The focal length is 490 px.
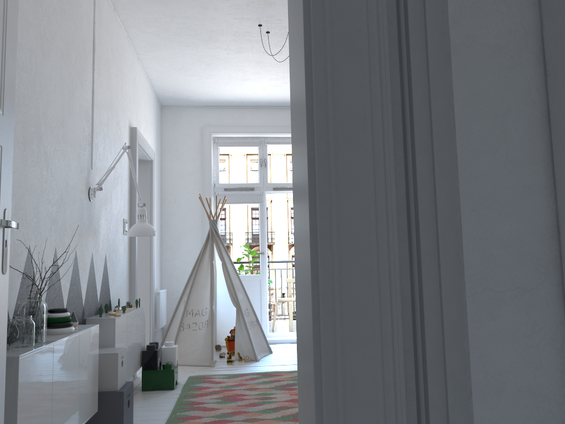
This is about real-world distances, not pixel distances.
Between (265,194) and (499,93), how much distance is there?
555 cm

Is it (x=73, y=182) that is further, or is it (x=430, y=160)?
(x=73, y=182)

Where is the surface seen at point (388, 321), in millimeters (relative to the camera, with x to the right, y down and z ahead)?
(140, 138, 646)

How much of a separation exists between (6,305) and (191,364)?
329cm

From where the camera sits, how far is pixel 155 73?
505cm

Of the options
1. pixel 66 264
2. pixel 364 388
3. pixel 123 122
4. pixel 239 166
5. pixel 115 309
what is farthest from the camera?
pixel 239 166

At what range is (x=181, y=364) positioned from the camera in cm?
466

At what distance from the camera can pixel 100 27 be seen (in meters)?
3.39

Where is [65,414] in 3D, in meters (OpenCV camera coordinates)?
(-0.94, 0.86, 2.13)

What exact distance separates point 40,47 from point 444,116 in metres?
2.27

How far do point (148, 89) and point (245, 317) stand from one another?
2.62 metres

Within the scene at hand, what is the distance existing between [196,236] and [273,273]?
74.1ft

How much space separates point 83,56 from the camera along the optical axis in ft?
9.85

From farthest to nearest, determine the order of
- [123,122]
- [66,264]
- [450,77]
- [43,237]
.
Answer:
[123,122], [66,264], [43,237], [450,77]

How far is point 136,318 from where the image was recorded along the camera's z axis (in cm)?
359

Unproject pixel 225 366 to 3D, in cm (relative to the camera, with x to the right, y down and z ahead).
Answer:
(-53, 140, 454)

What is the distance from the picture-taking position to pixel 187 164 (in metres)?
6.00

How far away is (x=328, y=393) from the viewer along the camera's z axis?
2.08 ft

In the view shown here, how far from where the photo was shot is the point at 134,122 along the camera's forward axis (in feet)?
14.7

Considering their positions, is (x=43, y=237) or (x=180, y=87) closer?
(x=43, y=237)

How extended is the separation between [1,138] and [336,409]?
1.38 metres

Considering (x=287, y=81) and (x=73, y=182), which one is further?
(x=287, y=81)

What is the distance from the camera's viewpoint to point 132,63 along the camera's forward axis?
441 cm
